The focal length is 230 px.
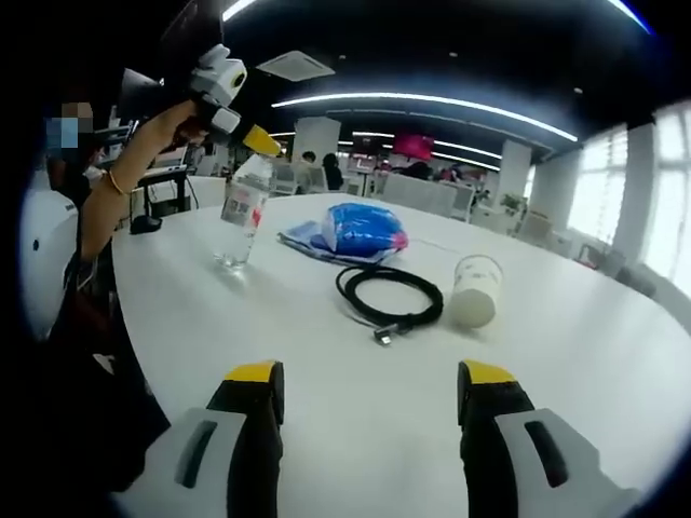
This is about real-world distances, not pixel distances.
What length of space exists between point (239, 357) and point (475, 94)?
4202 millimetres

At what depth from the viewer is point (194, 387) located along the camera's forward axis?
11.9 centimetres

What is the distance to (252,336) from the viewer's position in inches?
7.54

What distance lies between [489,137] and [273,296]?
523.5cm

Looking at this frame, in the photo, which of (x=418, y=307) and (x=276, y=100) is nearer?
(x=418, y=307)

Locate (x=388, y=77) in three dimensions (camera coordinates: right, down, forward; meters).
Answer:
(0.379, -2.994, 2.762)

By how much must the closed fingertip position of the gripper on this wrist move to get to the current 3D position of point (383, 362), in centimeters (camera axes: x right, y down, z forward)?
(0.6, 3.5, 6.6)

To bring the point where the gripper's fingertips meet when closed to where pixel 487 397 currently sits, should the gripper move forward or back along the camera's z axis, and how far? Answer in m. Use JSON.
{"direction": "back", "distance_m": 0.056}

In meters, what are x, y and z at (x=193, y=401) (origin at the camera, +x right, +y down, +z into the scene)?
(-0.125, 0.102, 0.107)

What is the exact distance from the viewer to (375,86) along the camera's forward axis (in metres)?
3.081

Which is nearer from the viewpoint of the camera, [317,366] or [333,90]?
[317,366]

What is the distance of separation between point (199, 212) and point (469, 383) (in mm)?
789

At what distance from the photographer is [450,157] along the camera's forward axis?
14.182ft

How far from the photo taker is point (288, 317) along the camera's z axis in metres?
0.230

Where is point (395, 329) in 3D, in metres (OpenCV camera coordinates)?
(0.033, 0.070, 0.230)

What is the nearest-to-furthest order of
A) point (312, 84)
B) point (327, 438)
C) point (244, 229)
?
point (327, 438), point (244, 229), point (312, 84)

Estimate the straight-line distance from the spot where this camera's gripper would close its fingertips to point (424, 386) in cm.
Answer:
7.8

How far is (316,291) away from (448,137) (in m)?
4.995

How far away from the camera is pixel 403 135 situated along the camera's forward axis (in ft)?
13.986

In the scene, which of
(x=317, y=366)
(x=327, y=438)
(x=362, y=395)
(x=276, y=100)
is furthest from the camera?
(x=276, y=100)

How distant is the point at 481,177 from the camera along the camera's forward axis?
13.990 ft

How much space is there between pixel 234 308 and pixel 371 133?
16.595 ft

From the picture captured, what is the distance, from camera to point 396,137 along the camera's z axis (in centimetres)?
430.7

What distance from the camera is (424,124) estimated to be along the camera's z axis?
4.030 meters

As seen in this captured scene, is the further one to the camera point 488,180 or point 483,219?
point 488,180

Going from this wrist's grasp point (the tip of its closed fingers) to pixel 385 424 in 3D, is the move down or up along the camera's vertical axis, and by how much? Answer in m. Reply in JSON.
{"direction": "down", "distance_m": 0.061}

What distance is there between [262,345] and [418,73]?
3911 millimetres
